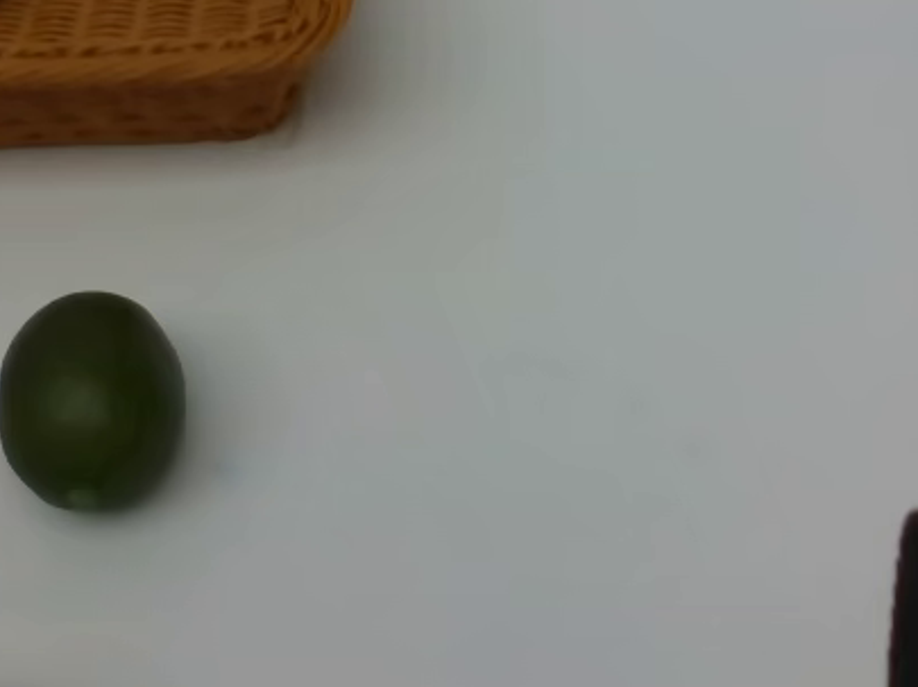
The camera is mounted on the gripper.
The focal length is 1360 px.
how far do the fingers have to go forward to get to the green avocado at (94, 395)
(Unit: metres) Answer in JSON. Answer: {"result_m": 0.263}
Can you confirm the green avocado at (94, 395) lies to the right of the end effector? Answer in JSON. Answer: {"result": false}
